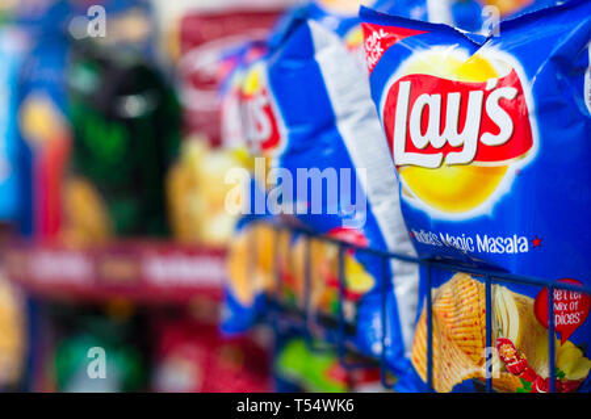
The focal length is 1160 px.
**Looking at this photo, is the hanging snack packet seen at (331, 181) or the snack bag on shelf seen at (118, 147) farther from where the picture was taken?**
the snack bag on shelf

